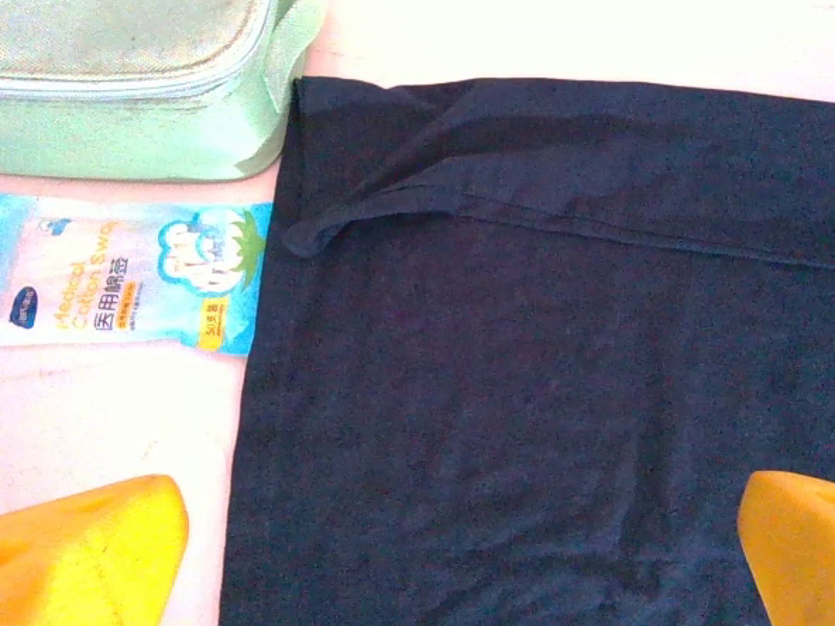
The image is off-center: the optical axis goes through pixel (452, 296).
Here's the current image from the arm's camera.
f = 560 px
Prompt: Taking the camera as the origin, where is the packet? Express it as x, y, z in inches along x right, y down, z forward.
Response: (-8.1, -0.5, 12.3)

